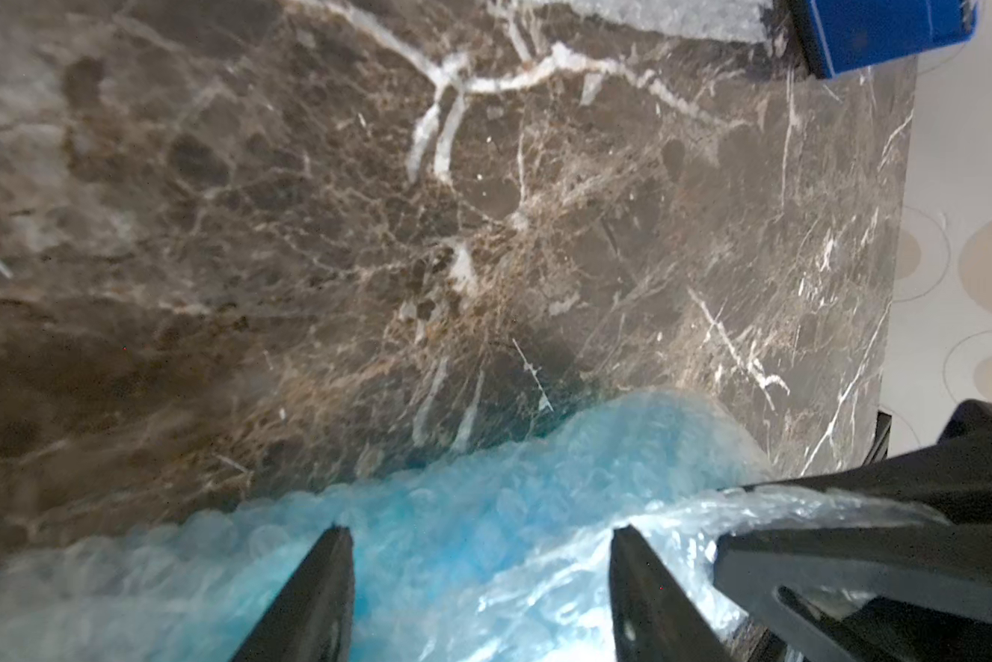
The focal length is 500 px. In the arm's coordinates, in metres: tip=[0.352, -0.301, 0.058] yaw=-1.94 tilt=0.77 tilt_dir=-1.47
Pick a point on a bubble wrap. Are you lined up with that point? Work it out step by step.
Bubble wrap: pixel (99, 629)
Going straight down, the gripper lands at: (364, 461)
Offset right in the image ~ -0.056 m
Offset up in the image ~ -0.013 m
Image right, in the arm's axes = (cos(yaw), sin(yaw)) = (cos(-1.94), sin(-1.94)) = (-0.361, -0.933)
Image up, in the arm's axes = (-sin(yaw), cos(yaw)) = (0.933, -0.361)
Move = offset right * image right + offset up * image up = -0.056 * (-0.361, -0.933) + (-0.013) * (0.933, -0.361) = (0.008, 0.057) m
New position = tip + move = (0.352, -0.301) + (0.008, 0.057) = (0.360, -0.244) m
Distance to move = sqrt(0.008**2 + 0.057**2) = 0.058 m
Lined up (within 0.02 m)? 0.058 >= 0.02, so no
